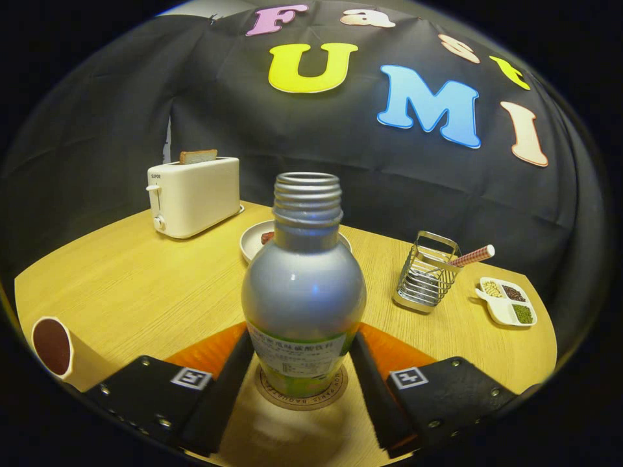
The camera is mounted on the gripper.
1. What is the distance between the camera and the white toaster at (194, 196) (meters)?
0.406 meters or so.
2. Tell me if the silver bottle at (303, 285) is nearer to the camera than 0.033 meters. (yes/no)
No.
